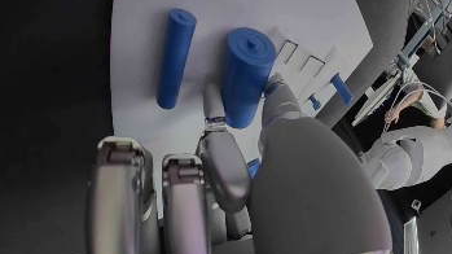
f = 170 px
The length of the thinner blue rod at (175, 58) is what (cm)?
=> 4.8 cm.
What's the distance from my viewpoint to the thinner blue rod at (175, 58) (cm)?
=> 8.2 cm.
